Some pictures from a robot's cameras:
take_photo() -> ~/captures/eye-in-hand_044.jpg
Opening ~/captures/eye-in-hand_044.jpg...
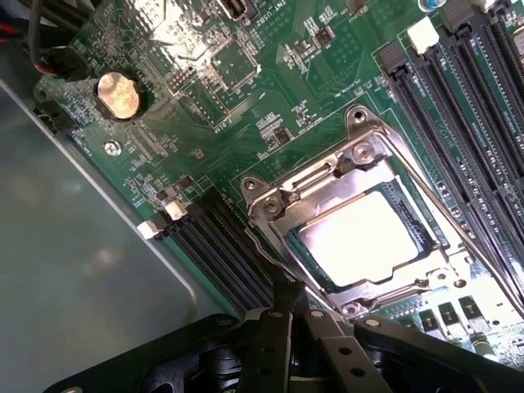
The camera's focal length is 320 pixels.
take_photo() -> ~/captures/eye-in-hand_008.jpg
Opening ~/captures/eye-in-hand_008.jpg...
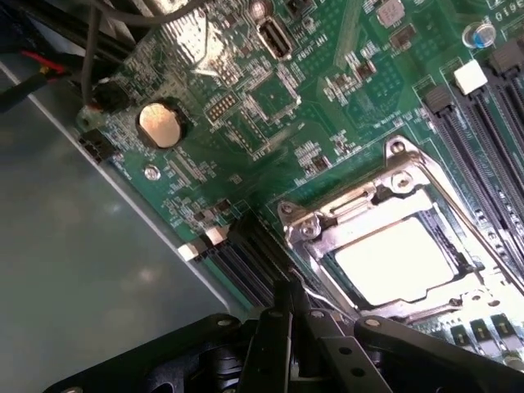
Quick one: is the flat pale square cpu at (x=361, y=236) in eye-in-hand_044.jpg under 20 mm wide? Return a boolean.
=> False
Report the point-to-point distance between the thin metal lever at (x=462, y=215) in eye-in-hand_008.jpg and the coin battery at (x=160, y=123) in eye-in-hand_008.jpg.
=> 135 mm.
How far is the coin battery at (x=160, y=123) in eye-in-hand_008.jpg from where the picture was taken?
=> 142 mm.
